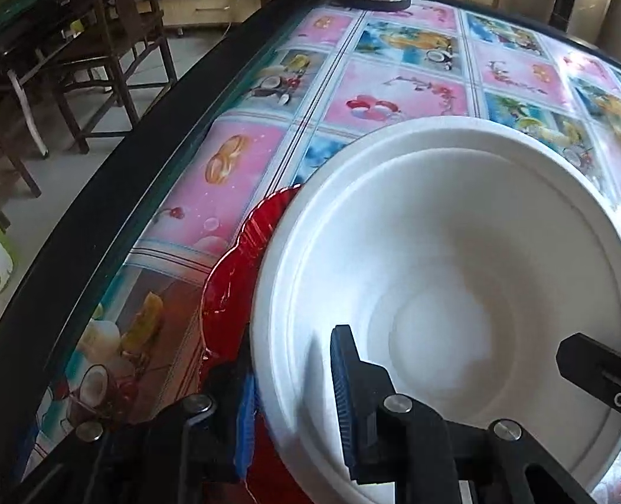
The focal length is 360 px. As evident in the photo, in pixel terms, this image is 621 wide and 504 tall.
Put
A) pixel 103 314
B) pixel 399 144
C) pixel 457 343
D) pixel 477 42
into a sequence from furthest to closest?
pixel 477 42 → pixel 103 314 → pixel 457 343 → pixel 399 144

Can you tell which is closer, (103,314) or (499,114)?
(103,314)

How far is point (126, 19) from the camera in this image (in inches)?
39.18

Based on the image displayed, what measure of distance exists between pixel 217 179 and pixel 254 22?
31.1 cm

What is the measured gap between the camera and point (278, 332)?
97 mm

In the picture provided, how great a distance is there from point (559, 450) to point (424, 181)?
4.82 inches

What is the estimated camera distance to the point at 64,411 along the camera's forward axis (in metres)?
0.156

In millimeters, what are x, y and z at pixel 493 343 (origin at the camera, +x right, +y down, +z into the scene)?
(79, 40, 141)

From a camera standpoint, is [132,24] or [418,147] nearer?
[418,147]

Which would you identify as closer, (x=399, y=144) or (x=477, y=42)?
(x=399, y=144)

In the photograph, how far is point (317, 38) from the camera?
1.227 ft

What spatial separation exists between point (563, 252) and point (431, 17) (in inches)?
18.96

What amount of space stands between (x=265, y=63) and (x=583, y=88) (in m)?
0.422

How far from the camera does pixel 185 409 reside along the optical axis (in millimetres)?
75

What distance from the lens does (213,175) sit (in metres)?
0.245

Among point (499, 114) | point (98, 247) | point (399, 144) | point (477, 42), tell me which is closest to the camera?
point (399, 144)

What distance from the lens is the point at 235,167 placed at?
249 millimetres

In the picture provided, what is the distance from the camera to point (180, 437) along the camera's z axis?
0.066 metres

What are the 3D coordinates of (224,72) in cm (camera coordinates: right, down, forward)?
(-8.7, -18.2, 33.0)

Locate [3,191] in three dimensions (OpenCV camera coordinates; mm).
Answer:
(-1451, -274, 1253)

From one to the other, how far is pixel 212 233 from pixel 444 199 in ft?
0.459

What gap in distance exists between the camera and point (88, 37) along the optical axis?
1.035 metres

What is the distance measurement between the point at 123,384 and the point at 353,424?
146mm
